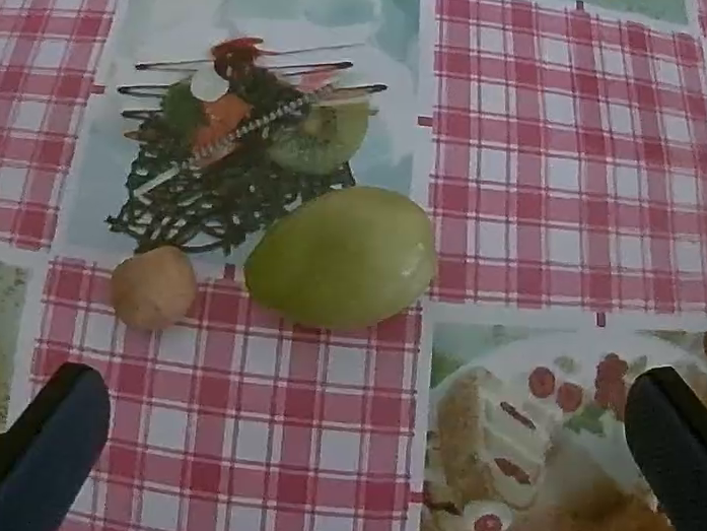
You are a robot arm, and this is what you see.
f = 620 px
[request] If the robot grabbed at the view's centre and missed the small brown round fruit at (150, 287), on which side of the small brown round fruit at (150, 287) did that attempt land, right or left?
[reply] right
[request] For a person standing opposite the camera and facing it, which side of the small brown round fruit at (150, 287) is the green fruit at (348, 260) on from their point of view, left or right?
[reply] left
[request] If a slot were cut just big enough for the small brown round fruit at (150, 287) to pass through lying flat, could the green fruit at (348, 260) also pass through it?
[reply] no
